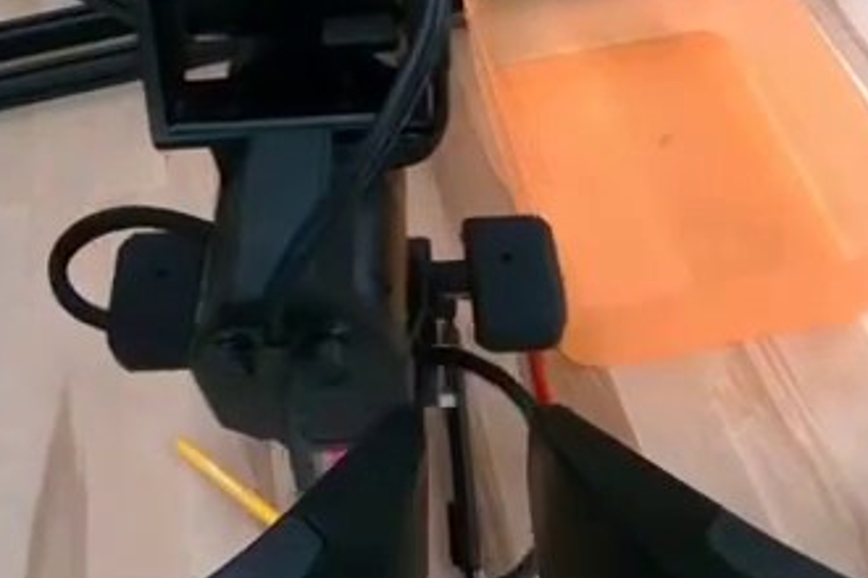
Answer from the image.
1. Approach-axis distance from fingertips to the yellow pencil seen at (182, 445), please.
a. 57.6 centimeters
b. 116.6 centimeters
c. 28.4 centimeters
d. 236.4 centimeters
c. 28.4 centimeters
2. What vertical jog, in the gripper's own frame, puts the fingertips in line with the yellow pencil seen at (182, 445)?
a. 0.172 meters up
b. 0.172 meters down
b. 0.172 meters down
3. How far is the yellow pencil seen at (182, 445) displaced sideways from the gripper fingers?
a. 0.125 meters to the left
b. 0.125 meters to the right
a. 0.125 meters to the left
